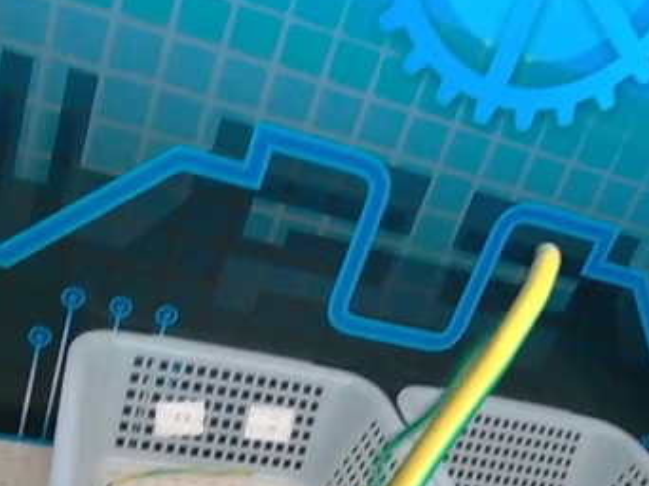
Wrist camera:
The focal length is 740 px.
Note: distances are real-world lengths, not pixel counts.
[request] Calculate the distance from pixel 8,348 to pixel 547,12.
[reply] They're about 0.487 meters apart.
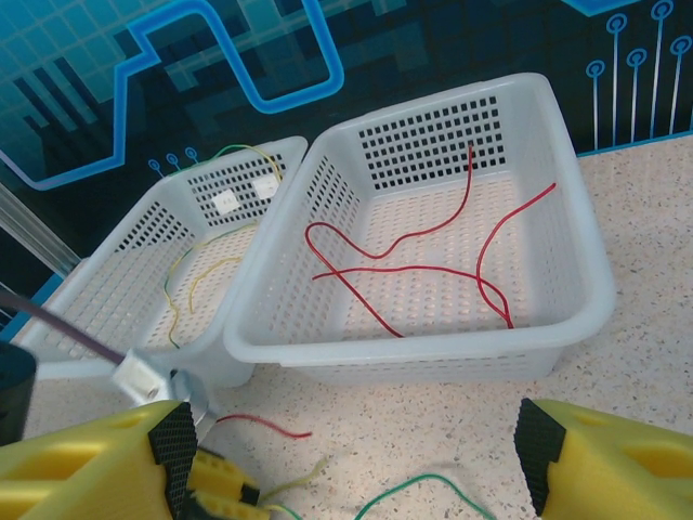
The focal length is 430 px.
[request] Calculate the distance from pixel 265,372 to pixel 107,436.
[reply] They're about 0.360 meters apart.
